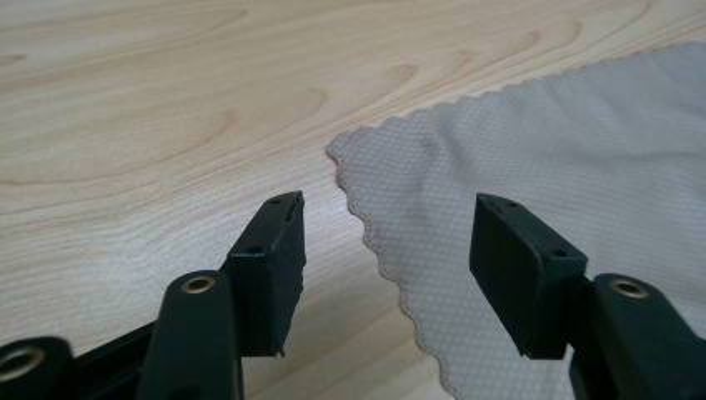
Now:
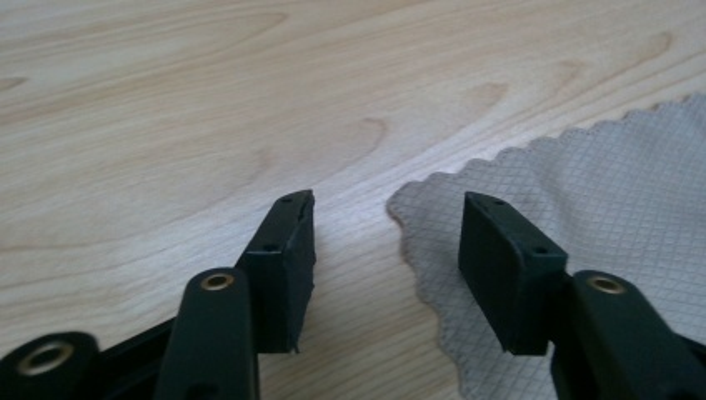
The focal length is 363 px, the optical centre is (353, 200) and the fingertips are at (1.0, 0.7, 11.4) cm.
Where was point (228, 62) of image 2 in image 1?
[199, 46]
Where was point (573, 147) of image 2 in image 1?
[465, 109]
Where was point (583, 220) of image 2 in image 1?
[469, 158]
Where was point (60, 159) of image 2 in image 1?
[61, 117]
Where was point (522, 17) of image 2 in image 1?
[430, 17]
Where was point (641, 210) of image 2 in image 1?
[511, 151]
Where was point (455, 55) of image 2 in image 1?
[379, 44]
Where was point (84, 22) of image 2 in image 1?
[73, 11]
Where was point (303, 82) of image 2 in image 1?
[260, 61]
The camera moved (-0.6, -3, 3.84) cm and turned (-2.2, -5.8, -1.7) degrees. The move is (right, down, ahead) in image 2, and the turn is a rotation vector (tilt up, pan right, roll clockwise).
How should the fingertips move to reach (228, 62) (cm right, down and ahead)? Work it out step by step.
In image 1: (199, 46)
Lens distortion: small
Corrected for the turn = (199, 46) rotated by (2.2, 5.8, 1.7) degrees = (243, 31)
Shift in y = 31 - 62 = -31 px
Pixels from centre = 31 - 200 = -169 px
Depth = (focal length × move down - pixels from centre × move ahead) / shift = (363 × (-3) - (-169) × 3.84) / (-31) = (-1089 - (-648.96)) / (-31) = -440.04 / (-31) = 14.2 cm
Right of the camera = (x - centre x) × depth / focal length = (228 - 353) × 14.2 / 363 = -4.9 cm
Down from the camera = (y - centre y) × depth / focal length = (62 - 200) × 14.2 / 363 = -5.4 cm
Offset = (right, down, depth) - fingertips = (-4.9, -5.4, 14.2) - (1.0, 0.7, 11.4) = (-5.9, -6.1, 2.8) cm
Between the fingers? no
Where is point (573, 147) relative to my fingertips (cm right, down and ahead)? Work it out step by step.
In image 1: (465, 109)
Lens distortion: small
Corrected for the turn = (465, 109) rotated by (2.2, 5.8, 1.7) degrees = (511, 94)
Shift in x = 511 - 573 = -62 px
Pixels from centre = 511 - 353 = 158 px
Depth = (focal length × move right - pixels from centre × move ahead) / shift = (363 × (-0.6) - 158 × 3.84) / (-62) = (-217.8 - 606.72) / (-62) = -824.52 / (-62) = 13.3 cm
Right of the camera ≈ 8.2 cm
Down from the camera ≈ -2.0 cm
Offset = (right, down, depth) - fingertips = (8.2, -2.0, 13.3) - (1.0, 0.7, 11.4) = (7.2, -2.7, 1.9) cm
Between the fingers? no
